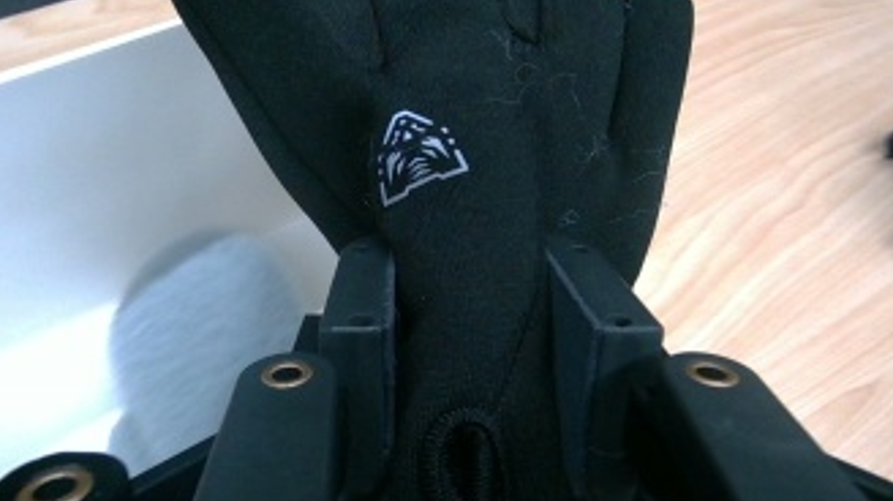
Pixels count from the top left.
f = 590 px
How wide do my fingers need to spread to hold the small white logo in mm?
13mm
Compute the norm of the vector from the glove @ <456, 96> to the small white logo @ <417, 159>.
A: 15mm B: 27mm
A
